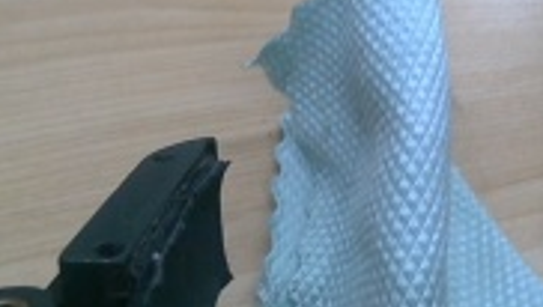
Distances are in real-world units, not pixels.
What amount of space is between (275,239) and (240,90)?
0.06 meters

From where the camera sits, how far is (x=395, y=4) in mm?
150

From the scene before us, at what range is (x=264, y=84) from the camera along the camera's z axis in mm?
221

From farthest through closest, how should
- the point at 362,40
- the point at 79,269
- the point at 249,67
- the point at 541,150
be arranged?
the point at 249,67, the point at 541,150, the point at 362,40, the point at 79,269

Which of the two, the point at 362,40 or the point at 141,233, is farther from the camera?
the point at 362,40

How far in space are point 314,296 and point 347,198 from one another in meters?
0.03

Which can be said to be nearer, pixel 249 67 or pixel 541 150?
pixel 541 150

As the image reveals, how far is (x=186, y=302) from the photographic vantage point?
0.09 meters

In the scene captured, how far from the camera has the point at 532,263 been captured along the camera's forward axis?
0.589 ft

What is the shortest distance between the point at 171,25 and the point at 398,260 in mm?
140

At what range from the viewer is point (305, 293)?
0.16 metres

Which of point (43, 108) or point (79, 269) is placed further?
point (43, 108)

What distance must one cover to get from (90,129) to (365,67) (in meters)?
0.10

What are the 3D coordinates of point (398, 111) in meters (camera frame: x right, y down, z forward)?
(0.029, -0.009, 0.143)

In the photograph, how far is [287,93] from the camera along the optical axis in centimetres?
18.6

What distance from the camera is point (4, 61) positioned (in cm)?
22.9

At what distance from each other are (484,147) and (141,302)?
0.16 metres

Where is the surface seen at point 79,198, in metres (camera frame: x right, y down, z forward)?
(-0.055, 0.013, 0.196)

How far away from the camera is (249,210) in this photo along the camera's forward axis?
0.19 meters

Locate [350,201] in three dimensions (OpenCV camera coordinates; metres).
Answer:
(0.020, 0.012, 0.163)

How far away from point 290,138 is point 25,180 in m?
0.08

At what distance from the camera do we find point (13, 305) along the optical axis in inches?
2.83

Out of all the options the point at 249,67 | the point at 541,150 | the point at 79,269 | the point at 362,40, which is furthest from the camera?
the point at 249,67
